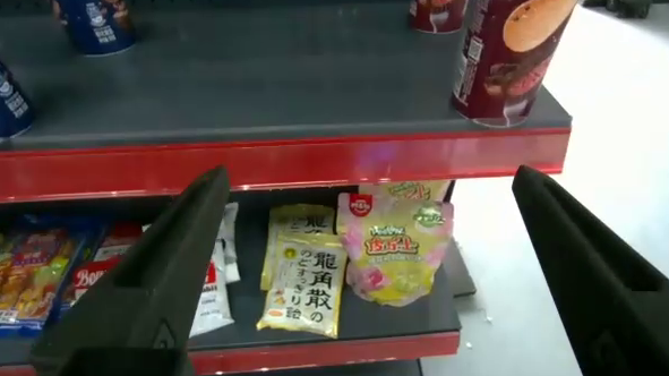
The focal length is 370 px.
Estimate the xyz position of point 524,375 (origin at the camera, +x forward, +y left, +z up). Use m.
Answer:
(1.072, -0.556, -0.549)

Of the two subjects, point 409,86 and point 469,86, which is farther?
point 409,86

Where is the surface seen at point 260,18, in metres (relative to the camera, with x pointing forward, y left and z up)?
(0.482, 0.095, 0.218)

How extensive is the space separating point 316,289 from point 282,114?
0.420 metres

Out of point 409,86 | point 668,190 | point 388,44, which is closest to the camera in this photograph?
point 409,86

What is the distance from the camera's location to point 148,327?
0.242ft

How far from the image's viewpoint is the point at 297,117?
1.042 ft

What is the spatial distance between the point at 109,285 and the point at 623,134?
2209 mm

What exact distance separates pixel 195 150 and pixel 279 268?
428 millimetres

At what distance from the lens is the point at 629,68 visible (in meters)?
2.076

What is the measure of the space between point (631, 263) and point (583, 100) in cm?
224.8

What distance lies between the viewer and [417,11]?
1.426 ft

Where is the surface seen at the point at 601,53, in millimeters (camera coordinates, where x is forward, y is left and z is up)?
(2174, -1583, 795)

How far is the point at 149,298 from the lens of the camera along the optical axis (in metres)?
0.075

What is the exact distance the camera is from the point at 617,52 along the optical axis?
7.132 feet

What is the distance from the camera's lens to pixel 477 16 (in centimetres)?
26.9

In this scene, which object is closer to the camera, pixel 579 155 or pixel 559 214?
pixel 559 214

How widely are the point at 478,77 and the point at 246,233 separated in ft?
1.959

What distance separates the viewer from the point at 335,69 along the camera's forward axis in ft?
1.248

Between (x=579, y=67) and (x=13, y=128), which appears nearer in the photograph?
(x=13, y=128)

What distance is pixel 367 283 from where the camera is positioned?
2.100 ft

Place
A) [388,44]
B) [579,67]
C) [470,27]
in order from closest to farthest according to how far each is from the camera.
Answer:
[470,27] → [388,44] → [579,67]

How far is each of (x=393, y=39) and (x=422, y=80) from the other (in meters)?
0.101
